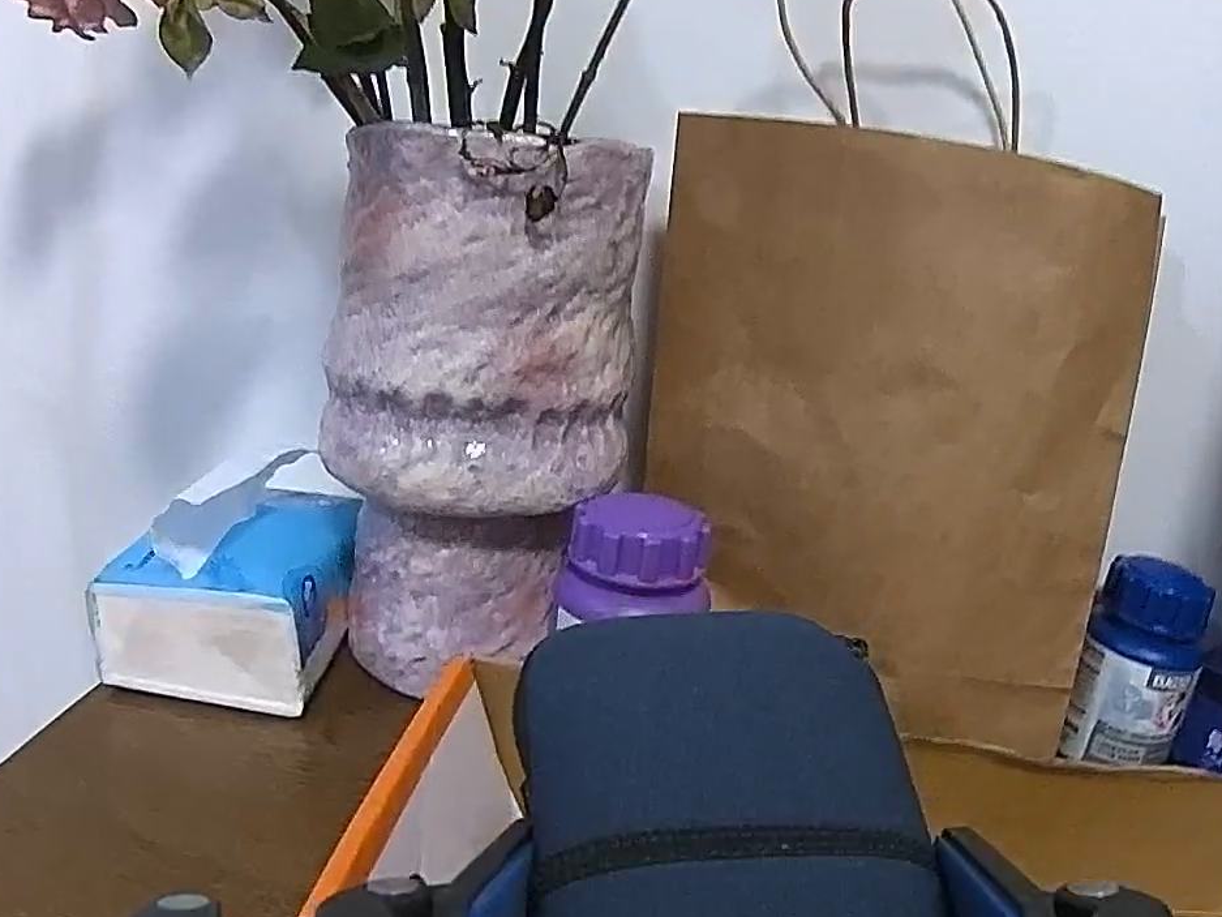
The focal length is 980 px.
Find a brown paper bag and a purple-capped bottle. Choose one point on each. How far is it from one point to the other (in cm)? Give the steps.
Brown paper bag: at (901, 335), depth ≈ 36.6 cm
Purple-capped bottle: at (640, 548), depth ≈ 35.6 cm
Difference in the image plane ≈ 13.0 cm
Depth difference = 36.6 − 35.6 = 1.0 cm
Total distance = √(difference in the image plane² + depth difference²) = √(13.0² + 1.0²) = 13.0 cm
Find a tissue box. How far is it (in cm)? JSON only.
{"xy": [243, 618], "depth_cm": 35.6}
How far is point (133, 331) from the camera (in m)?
0.478
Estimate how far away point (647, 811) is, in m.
0.130
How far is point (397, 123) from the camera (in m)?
0.305
